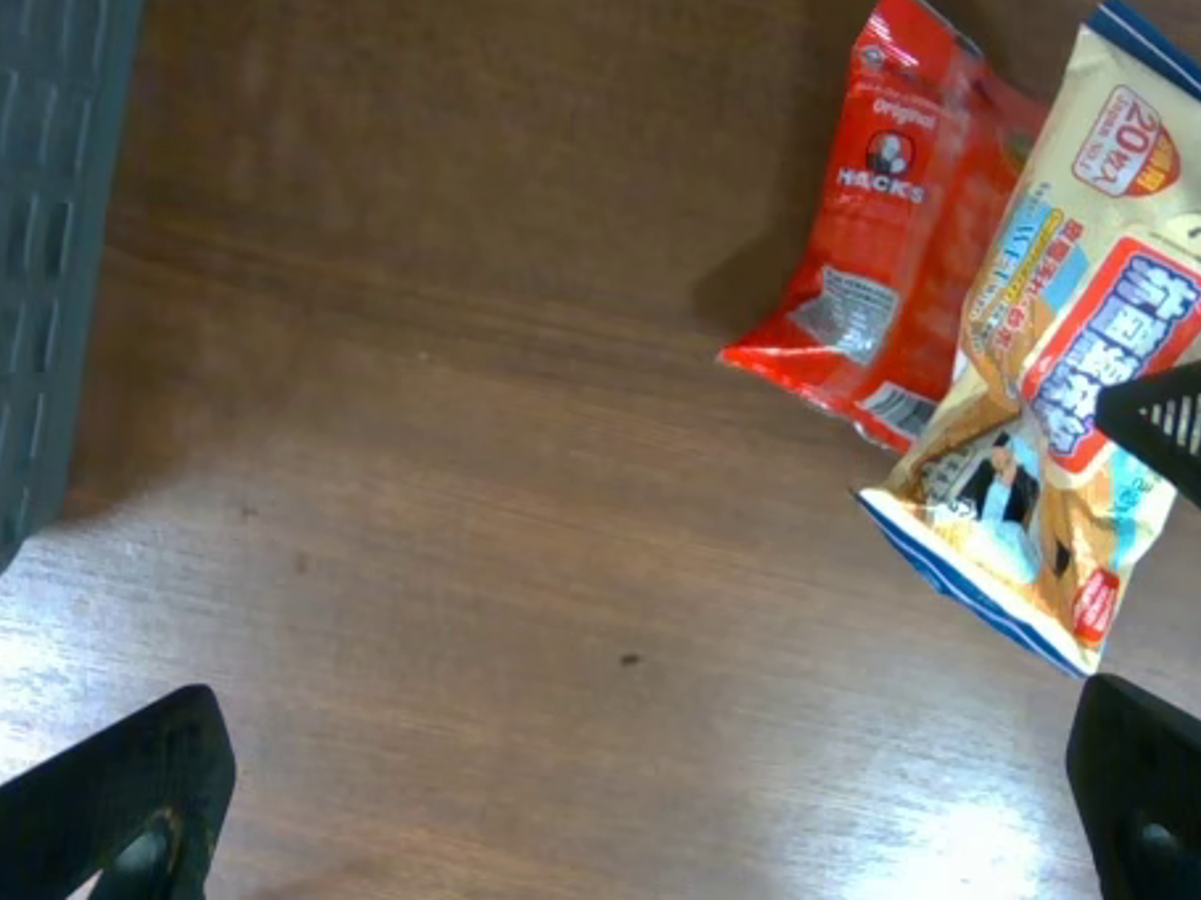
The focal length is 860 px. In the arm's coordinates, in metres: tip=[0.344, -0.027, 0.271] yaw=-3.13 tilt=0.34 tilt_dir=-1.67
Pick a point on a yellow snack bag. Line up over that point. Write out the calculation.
Yellow snack bag: pixel (1107, 347)
Spot straight below the gripper: (630, 426)
Error right in the picture ~ 0.175 m
Error up in the picture ~ 0.038 m
Picture right, in the arm's axes = (cos(yaw), sin(yaw)) = (cos(-3.13), sin(-3.13)) = (-1.000, -0.012)
Picture up, in the arm's axes = (-sin(yaw), cos(yaw)) = (0.012, -1.000)
Move = error right * picture right + error up * picture up = 0.175 * (-1.000, -0.012) + 0.038 * (0.012, -1.000) = (-0.175, -0.040) m
New position = tip + move = (0.344, -0.027) + (-0.175, -0.040) = (0.169, -0.067) m
Distance to move = sqrt((-0.175)**2 + (-0.040)**2) = 0.180 m
Lined up to begin with (within 0.02 m)? 0.180 >= 0.02, so no
